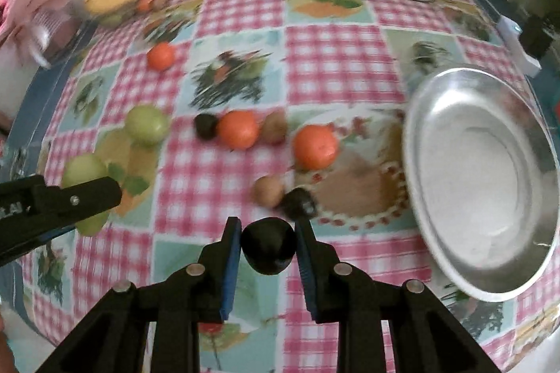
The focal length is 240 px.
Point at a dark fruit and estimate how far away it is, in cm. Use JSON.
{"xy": [268, 247], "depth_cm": 10.0}
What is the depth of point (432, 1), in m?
0.253
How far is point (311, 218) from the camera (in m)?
0.172
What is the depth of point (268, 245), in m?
0.100
